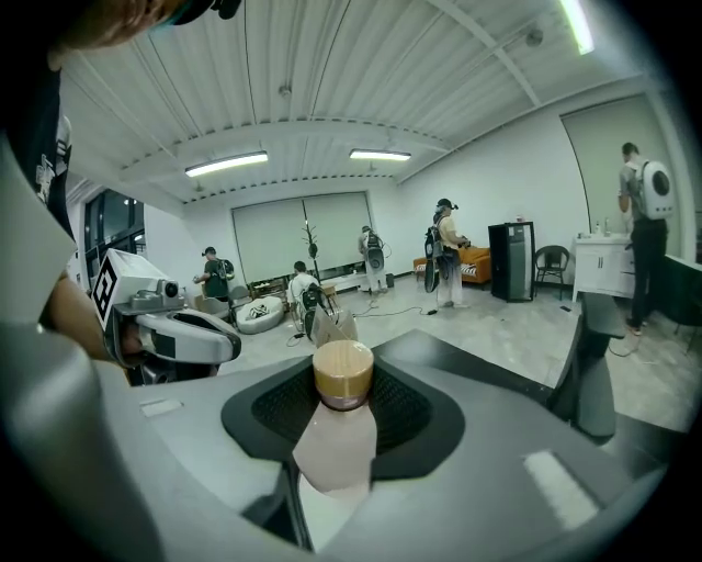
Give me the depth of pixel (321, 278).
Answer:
408.7 cm
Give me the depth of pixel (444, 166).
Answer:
290.9 cm
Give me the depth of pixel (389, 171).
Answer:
386.6 cm
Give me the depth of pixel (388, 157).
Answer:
245.1 cm
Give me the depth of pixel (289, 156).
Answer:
243.9 cm
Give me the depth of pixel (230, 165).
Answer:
168.8 cm
